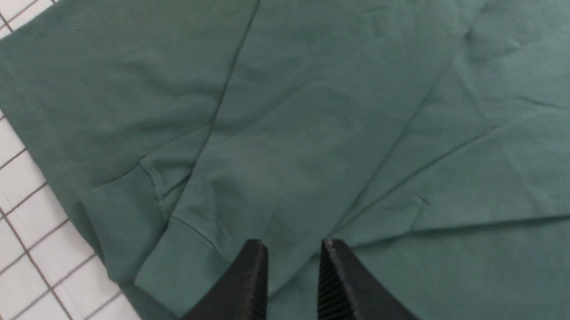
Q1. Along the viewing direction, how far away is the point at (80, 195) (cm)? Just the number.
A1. 33.8

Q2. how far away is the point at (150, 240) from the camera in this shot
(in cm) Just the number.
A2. 33.1

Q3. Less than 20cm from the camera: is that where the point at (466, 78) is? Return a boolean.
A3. false

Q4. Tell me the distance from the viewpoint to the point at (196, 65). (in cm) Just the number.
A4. 34.1

